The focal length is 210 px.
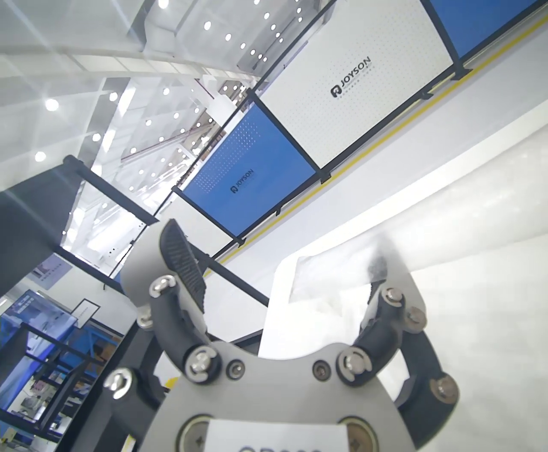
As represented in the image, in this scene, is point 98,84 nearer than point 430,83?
No

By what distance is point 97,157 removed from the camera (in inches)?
155.55

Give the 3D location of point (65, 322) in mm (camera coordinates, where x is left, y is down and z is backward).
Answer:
(2792, 1259, -2477)

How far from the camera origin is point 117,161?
432.5 cm

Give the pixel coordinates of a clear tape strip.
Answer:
[338, 269]

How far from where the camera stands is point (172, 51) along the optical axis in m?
3.622

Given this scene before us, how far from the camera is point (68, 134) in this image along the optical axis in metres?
3.437

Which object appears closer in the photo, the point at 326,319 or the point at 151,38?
the point at 326,319

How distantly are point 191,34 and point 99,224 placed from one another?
166.34 inches

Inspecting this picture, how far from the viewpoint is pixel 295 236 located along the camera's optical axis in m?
1.908

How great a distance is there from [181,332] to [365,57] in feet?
7.382

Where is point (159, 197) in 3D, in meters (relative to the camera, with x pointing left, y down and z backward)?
(2.757, -0.677, -4.668)

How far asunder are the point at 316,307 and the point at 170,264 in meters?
0.245

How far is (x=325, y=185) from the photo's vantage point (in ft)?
7.051

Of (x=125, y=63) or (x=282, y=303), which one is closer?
(x=282, y=303)

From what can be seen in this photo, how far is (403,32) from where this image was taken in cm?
148.2

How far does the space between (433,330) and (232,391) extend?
0.632 feet

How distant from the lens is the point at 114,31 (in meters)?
2.925
